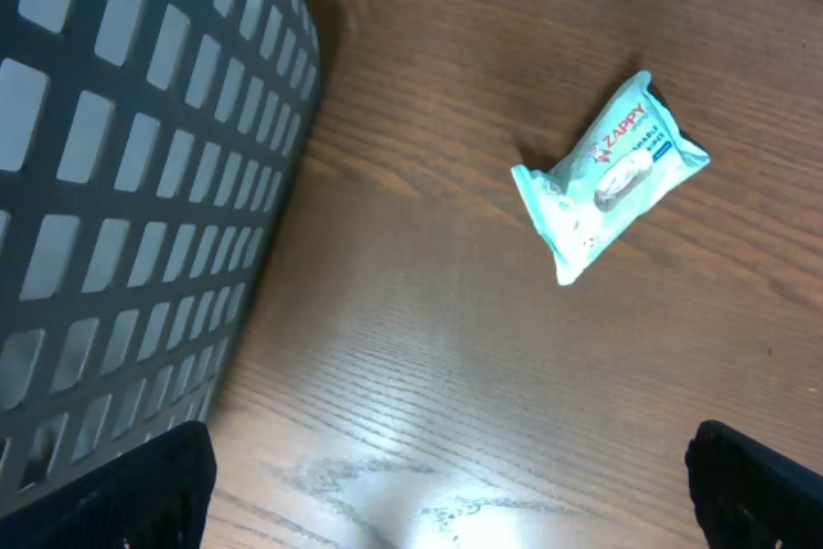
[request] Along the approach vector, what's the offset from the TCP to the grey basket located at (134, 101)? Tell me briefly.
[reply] Roughly 9.5 cm.
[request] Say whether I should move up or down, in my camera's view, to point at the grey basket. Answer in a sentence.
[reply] It has to go up to point at the grey basket.
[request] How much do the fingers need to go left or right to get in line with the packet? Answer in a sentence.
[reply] My estimate is 11.4 cm to the right.
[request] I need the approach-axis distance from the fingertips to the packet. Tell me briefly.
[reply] About 22.7 cm along the axis.
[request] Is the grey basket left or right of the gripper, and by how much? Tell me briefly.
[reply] 10.0 cm to the left, roughly.
